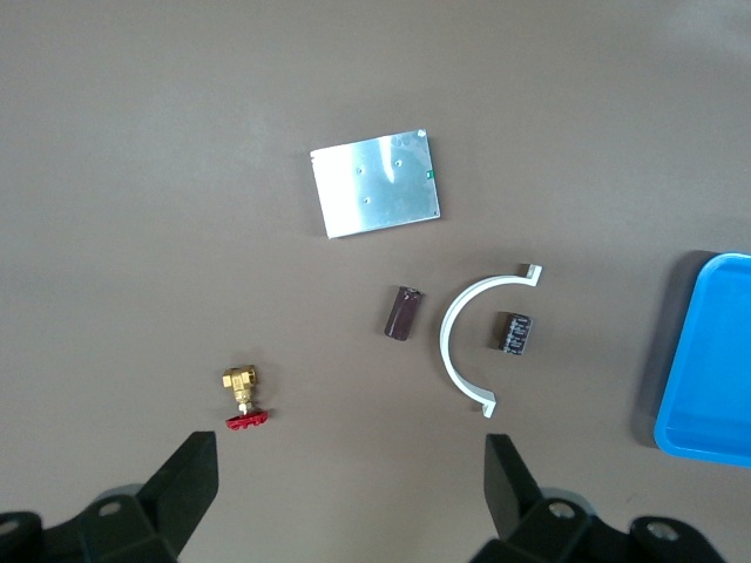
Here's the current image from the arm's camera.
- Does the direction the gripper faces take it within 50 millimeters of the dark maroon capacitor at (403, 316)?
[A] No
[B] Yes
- [B] Yes
